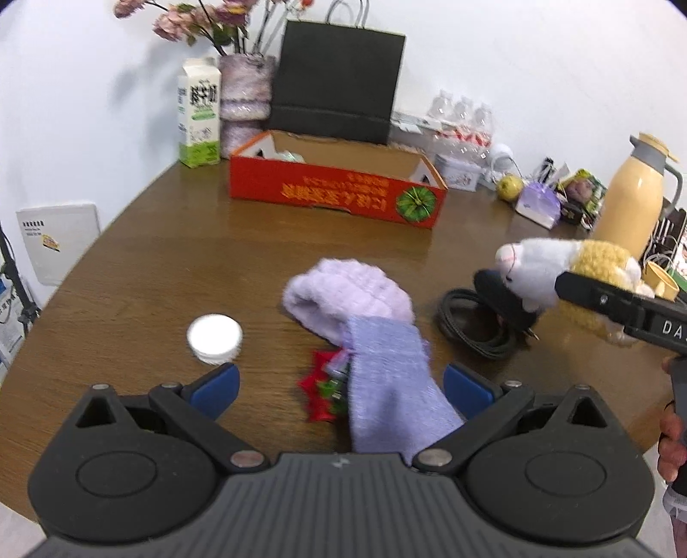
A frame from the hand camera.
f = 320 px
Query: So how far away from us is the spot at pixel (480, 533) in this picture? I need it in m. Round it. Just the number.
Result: 0.04
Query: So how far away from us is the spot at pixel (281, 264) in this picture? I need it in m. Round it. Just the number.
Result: 0.34
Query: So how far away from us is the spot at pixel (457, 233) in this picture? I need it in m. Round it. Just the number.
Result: 0.48
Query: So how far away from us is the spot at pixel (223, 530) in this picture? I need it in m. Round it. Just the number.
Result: 0.04
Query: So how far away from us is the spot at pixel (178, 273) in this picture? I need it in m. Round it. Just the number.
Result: 0.31
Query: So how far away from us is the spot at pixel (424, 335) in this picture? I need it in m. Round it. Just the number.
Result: 0.29
